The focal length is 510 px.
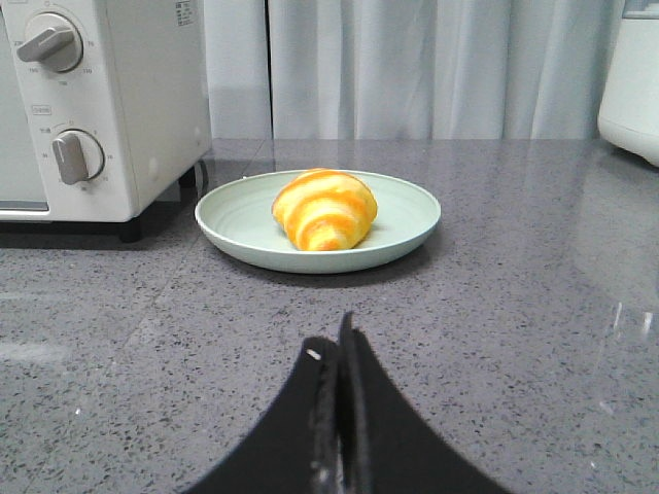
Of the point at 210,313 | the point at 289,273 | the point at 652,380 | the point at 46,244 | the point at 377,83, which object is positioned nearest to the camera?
the point at 652,380

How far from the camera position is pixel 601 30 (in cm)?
68.5

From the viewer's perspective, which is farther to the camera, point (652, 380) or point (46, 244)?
point (46, 244)

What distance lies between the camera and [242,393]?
9.75 inches

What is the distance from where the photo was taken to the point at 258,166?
628 mm

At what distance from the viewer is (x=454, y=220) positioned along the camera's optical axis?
45.8cm

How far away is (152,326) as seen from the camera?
302mm

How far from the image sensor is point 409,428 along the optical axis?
0.248 ft

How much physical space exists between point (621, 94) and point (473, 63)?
0.623ft

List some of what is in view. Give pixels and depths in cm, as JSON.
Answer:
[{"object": "white appliance", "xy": [634, 82], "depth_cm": 57.9}, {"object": "plate", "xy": [237, 211], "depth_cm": 44.8}]

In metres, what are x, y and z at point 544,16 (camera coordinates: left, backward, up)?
(-0.290, -0.680, 0.290)

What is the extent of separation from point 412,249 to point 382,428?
0.298 meters

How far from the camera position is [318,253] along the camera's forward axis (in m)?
0.328

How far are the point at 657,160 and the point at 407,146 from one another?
0.978 ft

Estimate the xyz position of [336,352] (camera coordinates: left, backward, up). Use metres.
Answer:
(-0.002, -0.103, -0.024)

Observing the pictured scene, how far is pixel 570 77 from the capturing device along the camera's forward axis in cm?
70.9

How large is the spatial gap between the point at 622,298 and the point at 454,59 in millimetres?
471

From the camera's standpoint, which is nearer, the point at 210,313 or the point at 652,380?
the point at 652,380
